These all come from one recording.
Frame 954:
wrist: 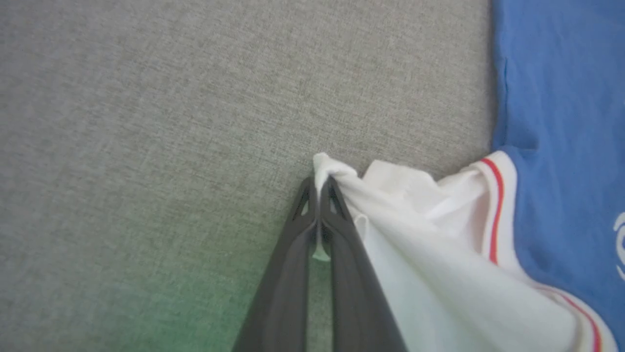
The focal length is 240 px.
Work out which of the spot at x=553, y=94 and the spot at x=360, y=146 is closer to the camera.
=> The spot at x=360, y=146.
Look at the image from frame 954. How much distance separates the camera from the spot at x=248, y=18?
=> 112 mm.
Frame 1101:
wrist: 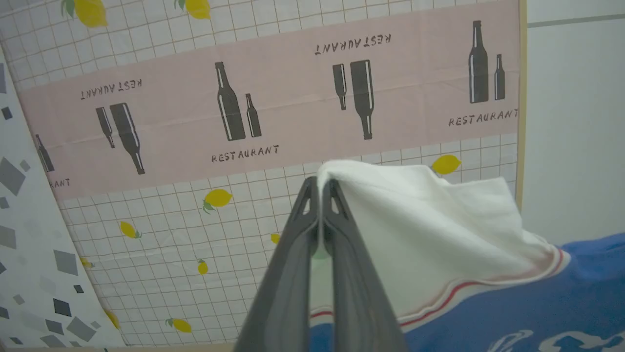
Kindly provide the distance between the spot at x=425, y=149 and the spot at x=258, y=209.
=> 456 mm.
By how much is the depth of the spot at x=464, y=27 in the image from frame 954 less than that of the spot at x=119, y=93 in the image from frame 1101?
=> 431 mm.
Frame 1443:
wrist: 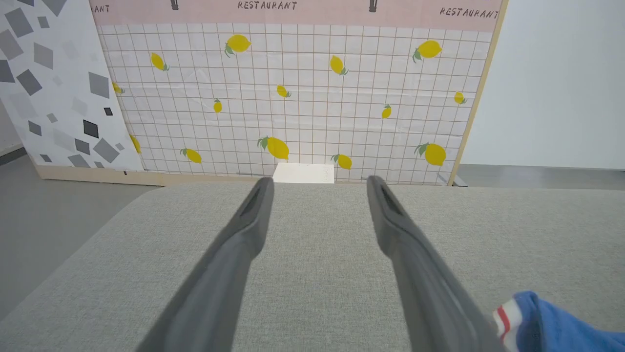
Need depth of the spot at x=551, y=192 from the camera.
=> 409 mm.
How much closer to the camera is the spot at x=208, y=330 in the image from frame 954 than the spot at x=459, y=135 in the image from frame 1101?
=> 502 mm.
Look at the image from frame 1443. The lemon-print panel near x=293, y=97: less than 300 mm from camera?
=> No.
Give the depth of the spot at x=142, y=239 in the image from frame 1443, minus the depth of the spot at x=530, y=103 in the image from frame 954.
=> 177 mm.
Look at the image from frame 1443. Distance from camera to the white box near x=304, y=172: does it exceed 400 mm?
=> Yes.
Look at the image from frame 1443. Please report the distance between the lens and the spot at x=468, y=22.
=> 691 mm.
